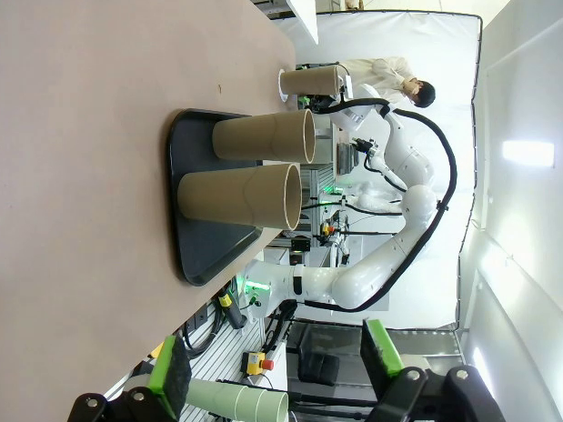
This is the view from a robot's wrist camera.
Input: Need the closer of the spot at (x=93, y=271) and the spot at (x=46, y=121) to the camera.
Output: spot at (x=46, y=121)
Input: Find the distance between the spot at (x=494, y=39) and the camera. (Unit: cm)
Output: 283.2
Input: how far the spot at (x=46, y=121) from the spot at (x=536, y=161)
(Unit: cm)
Output: 321.3
Input: What's the extra depth of the spot at (x=131, y=11) beyond the spot at (x=3, y=236) (cm)?
Output: 12.0
Input: What is the depth value of the spot at (x=536, y=161) (cm)?
Output: 227.8
